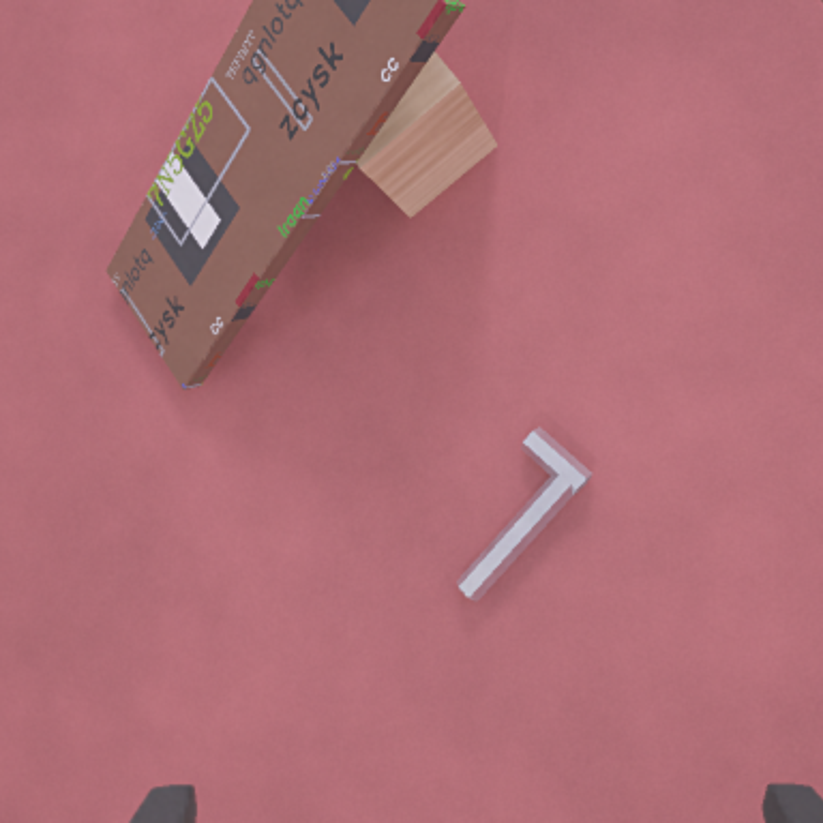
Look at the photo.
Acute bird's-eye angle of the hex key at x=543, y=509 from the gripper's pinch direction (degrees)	47
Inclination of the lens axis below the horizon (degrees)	72
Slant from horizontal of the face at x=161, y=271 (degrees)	29
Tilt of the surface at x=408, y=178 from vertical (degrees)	0
